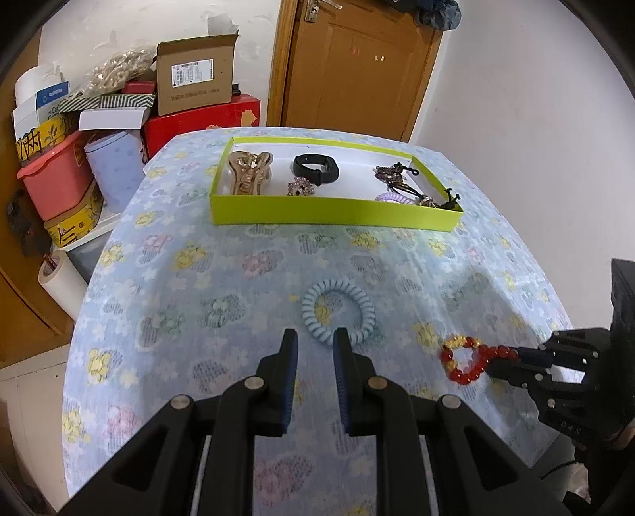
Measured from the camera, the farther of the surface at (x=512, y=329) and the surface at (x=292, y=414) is the surface at (x=512, y=329).
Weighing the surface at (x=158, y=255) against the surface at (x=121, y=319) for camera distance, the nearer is the surface at (x=121, y=319).
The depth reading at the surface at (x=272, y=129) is 0.398 meters.
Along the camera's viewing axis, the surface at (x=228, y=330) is 0.154 meters out.
